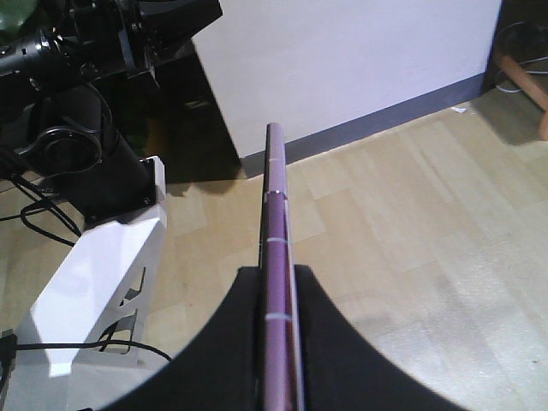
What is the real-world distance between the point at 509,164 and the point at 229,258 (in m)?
0.930

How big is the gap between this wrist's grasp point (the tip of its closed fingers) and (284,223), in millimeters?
22

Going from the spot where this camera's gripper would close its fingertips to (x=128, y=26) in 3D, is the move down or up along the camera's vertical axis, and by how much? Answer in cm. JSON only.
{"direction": "up", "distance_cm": 16.8}

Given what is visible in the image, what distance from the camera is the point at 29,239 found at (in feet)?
5.150

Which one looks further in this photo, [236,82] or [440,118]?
[440,118]

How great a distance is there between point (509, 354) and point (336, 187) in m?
0.668

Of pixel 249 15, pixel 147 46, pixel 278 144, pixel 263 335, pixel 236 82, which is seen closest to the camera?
pixel 263 335

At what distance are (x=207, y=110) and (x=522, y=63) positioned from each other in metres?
1.229

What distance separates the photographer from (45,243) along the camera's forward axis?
5.060 ft

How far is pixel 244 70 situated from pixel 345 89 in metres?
0.342

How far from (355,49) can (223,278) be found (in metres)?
0.791

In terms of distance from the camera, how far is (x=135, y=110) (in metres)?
1.325

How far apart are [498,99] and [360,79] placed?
558mm

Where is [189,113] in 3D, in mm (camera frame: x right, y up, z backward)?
(-362, 339, -1816)

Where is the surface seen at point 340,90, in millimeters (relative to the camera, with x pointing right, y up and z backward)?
(208, 324, -1344)

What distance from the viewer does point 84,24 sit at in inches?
13.37

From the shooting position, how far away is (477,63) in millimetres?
1420

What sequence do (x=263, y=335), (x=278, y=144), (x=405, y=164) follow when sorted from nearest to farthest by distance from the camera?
1. (x=263, y=335)
2. (x=278, y=144)
3. (x=405, y=164)

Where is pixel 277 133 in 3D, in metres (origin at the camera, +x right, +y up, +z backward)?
(0.002, 0.027, -0.193)

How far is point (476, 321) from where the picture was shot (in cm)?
108.7

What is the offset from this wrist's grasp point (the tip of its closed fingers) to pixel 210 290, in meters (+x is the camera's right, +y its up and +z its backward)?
(-0.194, -0.267, -1.164)

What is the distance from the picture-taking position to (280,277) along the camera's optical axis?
0.106m

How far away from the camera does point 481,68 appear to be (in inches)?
56.74

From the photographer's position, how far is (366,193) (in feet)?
4.555

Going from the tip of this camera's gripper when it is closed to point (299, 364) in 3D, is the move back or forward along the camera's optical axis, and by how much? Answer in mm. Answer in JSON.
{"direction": "back", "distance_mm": 40}

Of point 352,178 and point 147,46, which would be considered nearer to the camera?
point 147,46
